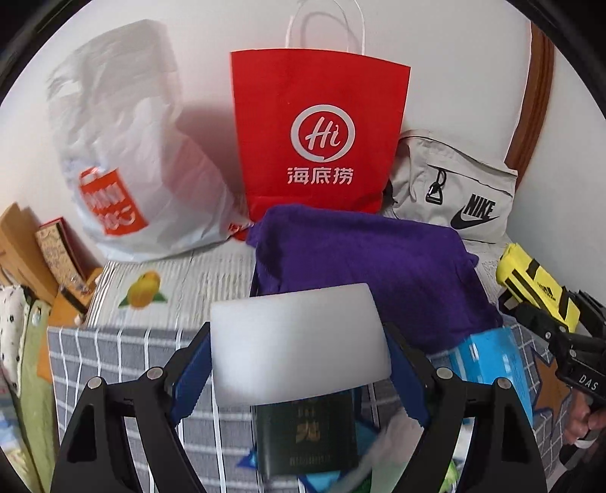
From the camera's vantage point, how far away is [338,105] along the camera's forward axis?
23.9 cm

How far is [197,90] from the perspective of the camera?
283 mm

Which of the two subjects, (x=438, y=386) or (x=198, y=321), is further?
(x=198, y=321)

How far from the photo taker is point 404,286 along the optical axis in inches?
12.00

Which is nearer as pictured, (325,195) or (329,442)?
(329,442)

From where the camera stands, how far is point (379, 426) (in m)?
0.19

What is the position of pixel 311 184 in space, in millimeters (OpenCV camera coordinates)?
(19, -117, 331)

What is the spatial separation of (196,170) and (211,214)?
0.07 meters

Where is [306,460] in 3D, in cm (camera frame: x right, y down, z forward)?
(0.5, 14.8, 12.9)

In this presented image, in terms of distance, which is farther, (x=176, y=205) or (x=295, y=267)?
(x=295, y=267)

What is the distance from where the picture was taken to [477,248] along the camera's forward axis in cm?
37.4

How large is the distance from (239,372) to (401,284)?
27.7cm

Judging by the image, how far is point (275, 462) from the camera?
0.417 feet

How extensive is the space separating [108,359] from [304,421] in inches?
9.71

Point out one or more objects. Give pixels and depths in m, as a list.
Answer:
- white block (299, 341): 0.097 m

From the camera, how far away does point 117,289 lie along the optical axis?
0.28m

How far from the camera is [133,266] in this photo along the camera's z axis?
30.9cm

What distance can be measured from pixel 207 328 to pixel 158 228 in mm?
216
